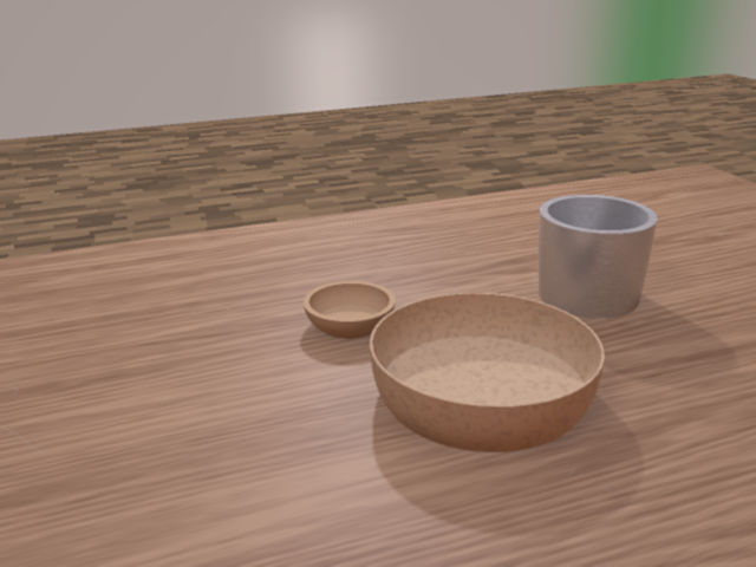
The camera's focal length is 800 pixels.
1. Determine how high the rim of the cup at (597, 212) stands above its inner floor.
2 in.
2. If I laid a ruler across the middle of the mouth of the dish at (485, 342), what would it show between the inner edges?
5 in.
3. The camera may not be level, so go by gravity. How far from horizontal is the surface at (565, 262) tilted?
87 deg.
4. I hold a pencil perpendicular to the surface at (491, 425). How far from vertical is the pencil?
83 deg.
